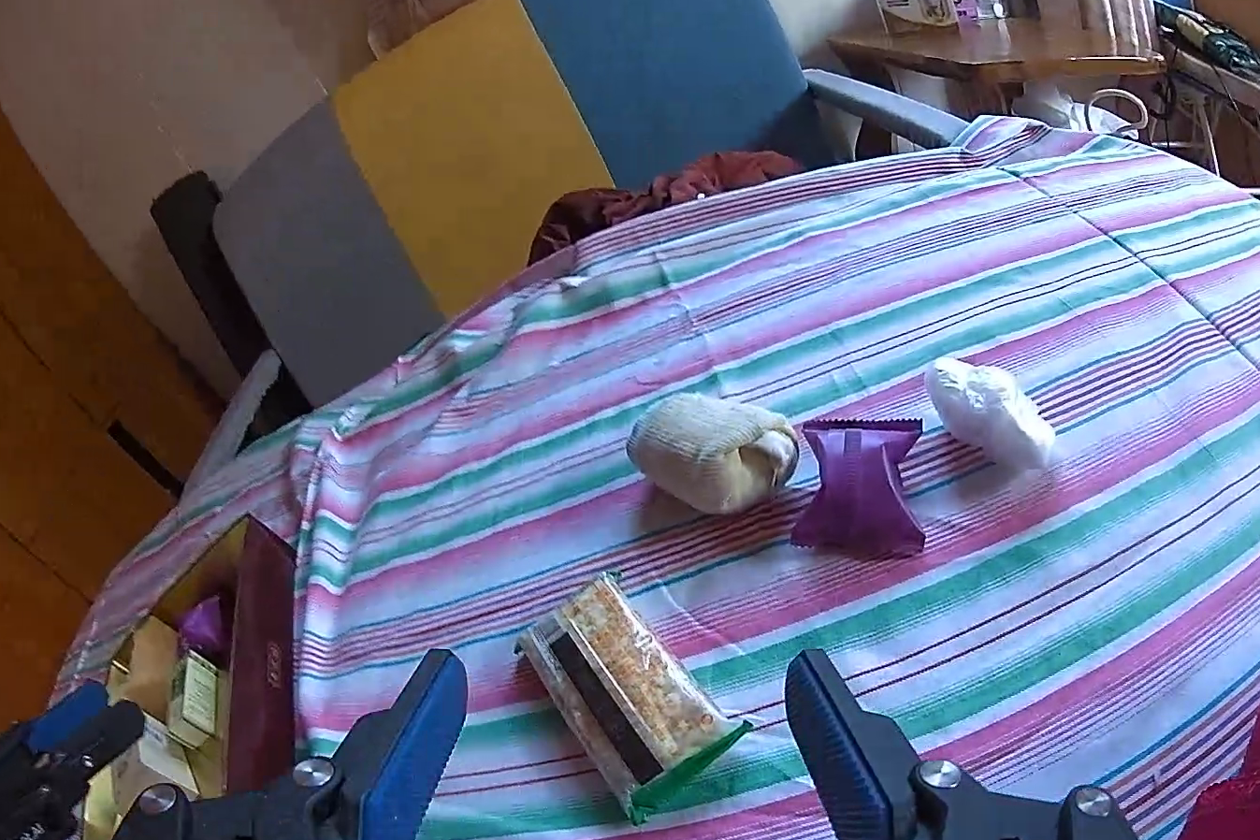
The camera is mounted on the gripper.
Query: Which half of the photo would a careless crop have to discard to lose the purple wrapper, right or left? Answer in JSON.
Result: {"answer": "right"}
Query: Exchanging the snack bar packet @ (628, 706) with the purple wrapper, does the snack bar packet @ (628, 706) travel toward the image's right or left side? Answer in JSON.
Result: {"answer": "right"}
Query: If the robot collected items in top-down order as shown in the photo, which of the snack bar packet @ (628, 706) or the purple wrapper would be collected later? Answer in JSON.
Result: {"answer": "the snack bar packet"}
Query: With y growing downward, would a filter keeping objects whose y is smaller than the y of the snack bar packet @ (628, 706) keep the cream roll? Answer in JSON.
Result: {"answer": "yes"}
